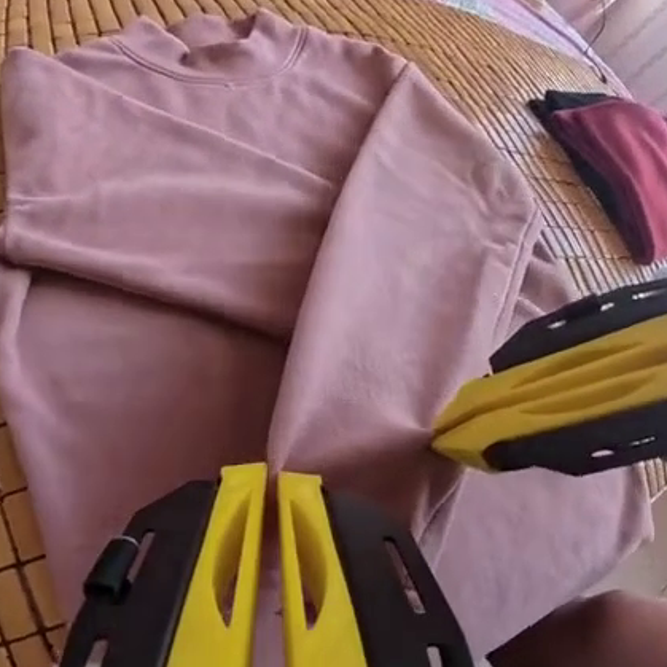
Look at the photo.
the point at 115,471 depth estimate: 9.1 in
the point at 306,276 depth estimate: 13.1 in
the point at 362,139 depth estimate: 17.6 in
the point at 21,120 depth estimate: 11.7 in
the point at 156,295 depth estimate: 11.2 in
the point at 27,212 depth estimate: 10.3 in
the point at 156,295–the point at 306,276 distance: 4.2 in
